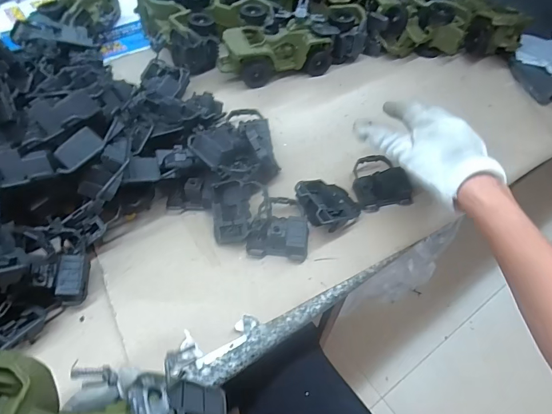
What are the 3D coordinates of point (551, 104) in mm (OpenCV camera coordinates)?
(463, -172, 603)

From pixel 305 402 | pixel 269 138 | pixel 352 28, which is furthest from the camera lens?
pixel 352 28

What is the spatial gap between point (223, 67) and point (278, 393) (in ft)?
1.602

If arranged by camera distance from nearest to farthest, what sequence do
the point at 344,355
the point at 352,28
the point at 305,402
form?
the point at 305,402 < the point at 352,28 < the point at 344,355

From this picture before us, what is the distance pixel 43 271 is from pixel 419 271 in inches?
37.88

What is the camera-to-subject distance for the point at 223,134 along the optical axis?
1.324 feet

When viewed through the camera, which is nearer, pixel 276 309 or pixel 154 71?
pixel 276 309

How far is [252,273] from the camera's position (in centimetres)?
39.8

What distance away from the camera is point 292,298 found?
0.380 m

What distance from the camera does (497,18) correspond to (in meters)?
0.583

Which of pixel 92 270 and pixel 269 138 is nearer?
pixel 92 270

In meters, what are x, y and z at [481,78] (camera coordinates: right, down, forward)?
(0.361, -0.226, 0.629)

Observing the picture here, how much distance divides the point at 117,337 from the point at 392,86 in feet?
1.850

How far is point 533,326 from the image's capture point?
0.325 metres

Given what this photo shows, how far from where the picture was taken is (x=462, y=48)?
0.671 m

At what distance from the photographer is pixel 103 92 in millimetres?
378

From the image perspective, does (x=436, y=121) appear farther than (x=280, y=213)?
No

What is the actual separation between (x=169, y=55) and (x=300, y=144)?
11.09 inches

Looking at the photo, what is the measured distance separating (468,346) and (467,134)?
908mm

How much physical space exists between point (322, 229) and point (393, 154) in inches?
4.71

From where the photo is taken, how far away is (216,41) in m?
0.600

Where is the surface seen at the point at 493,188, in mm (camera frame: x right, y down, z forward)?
(205, -17, 338)

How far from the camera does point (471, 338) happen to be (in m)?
1.057
